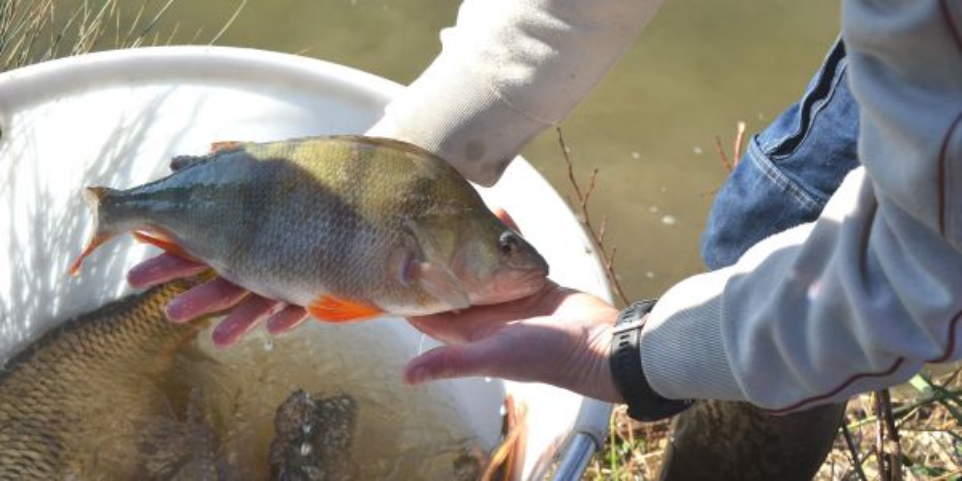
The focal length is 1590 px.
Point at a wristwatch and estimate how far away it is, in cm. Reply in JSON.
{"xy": [634, 371], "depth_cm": 96.4}
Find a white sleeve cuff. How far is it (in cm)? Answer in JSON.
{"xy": [688, 343], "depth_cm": 93.4}
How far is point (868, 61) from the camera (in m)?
0.77
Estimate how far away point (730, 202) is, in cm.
113.8
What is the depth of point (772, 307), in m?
0.87
